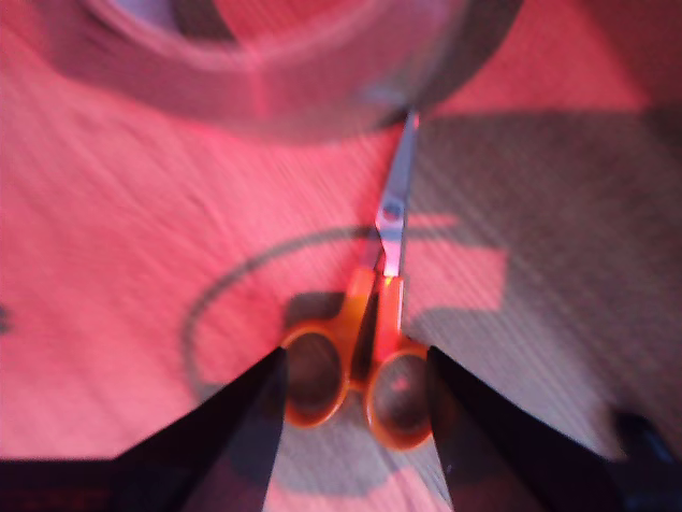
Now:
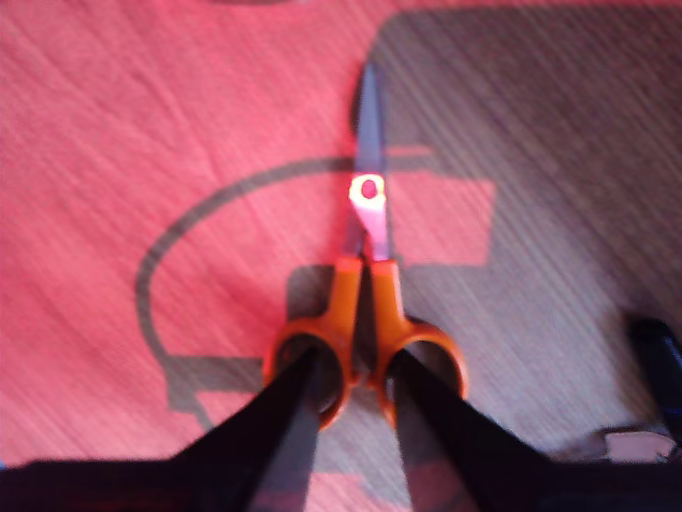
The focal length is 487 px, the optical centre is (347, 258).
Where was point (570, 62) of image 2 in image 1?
[548, 195]
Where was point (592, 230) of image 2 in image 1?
[576, 333]
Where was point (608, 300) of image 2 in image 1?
[595, 397]
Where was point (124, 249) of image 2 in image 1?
[167, 340]
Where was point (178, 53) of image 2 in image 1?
[228, 182]
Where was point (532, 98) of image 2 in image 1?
[517, 222]
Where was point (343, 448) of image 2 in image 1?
out of view
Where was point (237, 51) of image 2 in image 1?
[276, 181]
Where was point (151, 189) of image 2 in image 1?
[196, 290]
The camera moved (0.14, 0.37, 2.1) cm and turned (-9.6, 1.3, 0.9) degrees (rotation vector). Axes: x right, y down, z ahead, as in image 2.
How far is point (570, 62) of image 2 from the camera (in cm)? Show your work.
In image 1: (548, 195)
Lens distortion: small
Without the rotation = (548, 195) rotated by (9.6, -1.3, -0.9) degrees = (541, 107)
Disparity in y = 107 − 62 = 45 px
Pixels from centre = 107 − 258 = -151 px
Depth = (focal length × move down − pixels from centre × move ahead) / disparity = (487 × 0.37 − (-151) × 2.1) / 45 = (180.19 − (-317.1)) / 45 = 497.29 / 45 = 11.1 cm
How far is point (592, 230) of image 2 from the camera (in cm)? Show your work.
In image 1: (576, 333)
Lens distortion: small
Without the rotation = (576, 333) rotated by (9.6, -1.3, -0.9) degrees = (561, 247)
Disparity in x = 561 − 592 = -31 px
Pixels from centre = 561 − 347 = 214 px
Depth = (focal length × move right − pixels from centre × move ahead) / disparity = (487 × 0.14 − 214 × 2.1) / (-31) = (68.18 − 449.4) / (-31) = -381.22 / (-31) = 12.3 cm
